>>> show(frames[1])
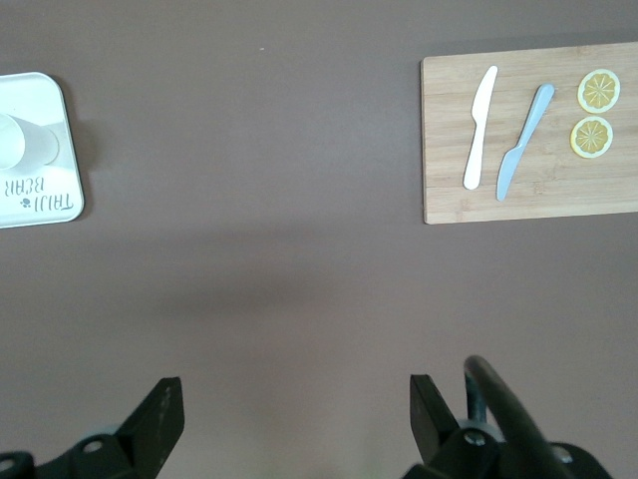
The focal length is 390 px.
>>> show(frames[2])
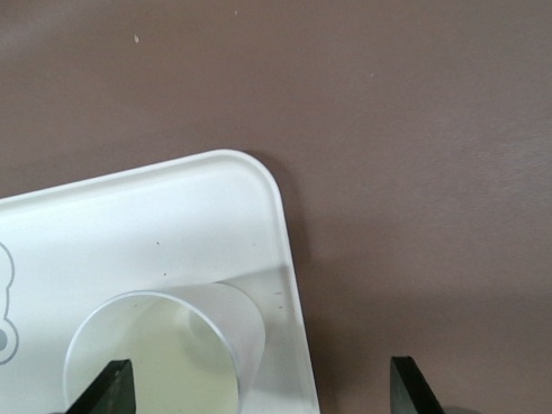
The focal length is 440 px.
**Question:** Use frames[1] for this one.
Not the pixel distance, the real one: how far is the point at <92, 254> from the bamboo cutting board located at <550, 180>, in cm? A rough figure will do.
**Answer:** 72 cm.

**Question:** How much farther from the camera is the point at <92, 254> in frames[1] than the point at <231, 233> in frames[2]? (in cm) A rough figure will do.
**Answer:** 36 cm.

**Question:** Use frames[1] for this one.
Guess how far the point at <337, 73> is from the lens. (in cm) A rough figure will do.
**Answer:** 56 cm.

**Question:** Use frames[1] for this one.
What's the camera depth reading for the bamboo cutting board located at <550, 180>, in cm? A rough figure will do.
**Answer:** 57 cm.

